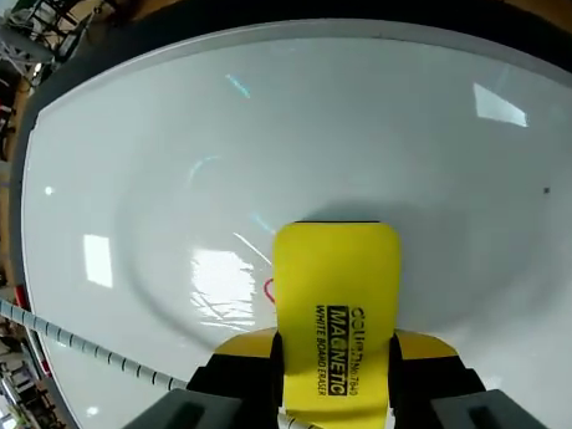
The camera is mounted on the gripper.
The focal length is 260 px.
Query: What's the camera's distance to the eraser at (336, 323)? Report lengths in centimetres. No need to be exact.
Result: 9 cm.
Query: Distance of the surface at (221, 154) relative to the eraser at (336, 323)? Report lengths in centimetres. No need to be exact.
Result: 10 cm.
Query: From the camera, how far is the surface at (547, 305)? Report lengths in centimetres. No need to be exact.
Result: 9 cm.
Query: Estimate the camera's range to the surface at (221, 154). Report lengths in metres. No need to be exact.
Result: 0.14 m.
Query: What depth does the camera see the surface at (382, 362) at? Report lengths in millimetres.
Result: 82 mm.
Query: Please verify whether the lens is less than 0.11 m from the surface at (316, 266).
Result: Yes.
